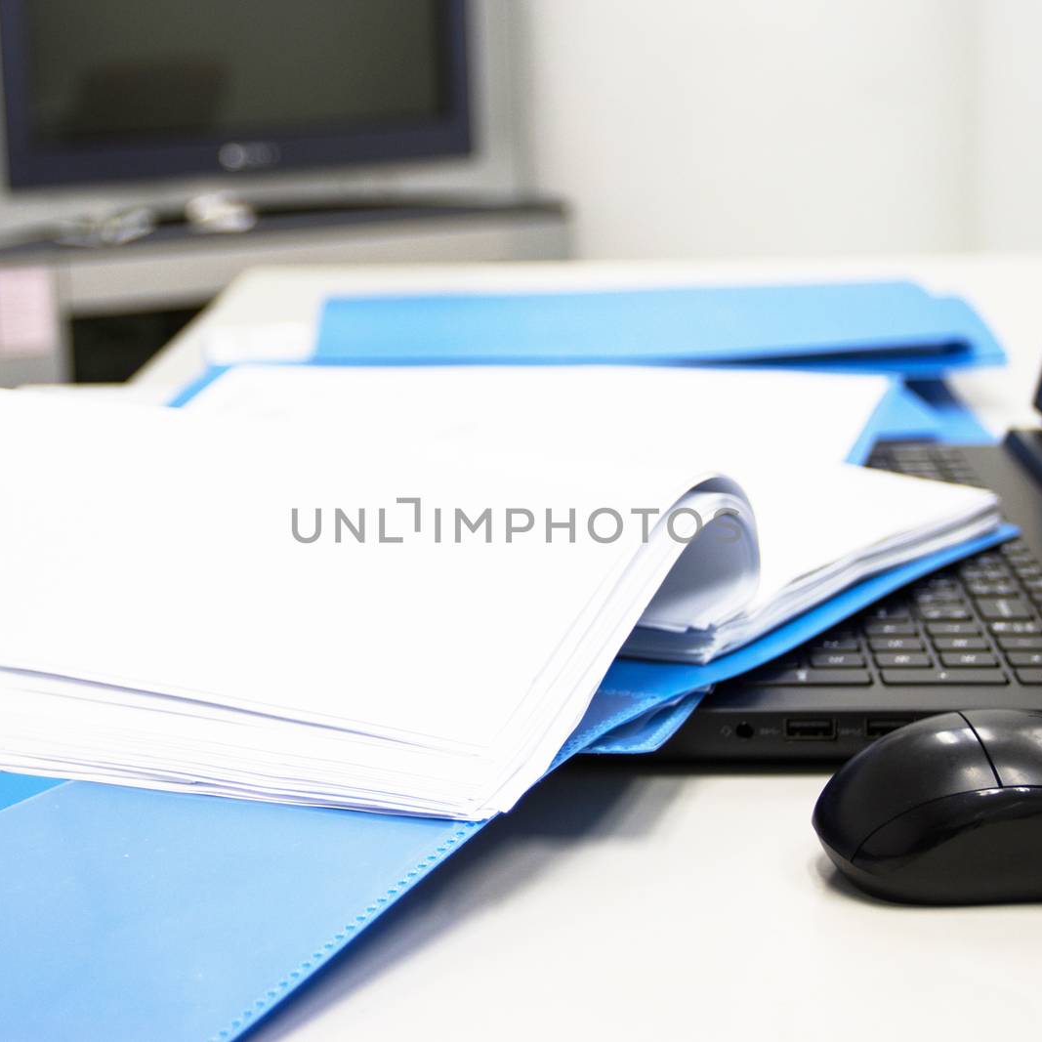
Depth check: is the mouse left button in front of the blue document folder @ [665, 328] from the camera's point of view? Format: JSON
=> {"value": true}
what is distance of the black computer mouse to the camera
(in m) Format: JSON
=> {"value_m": 0.495}
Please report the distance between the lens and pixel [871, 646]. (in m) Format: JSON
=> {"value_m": 0.606}
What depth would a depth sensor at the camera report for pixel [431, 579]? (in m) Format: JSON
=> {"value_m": 0.544}
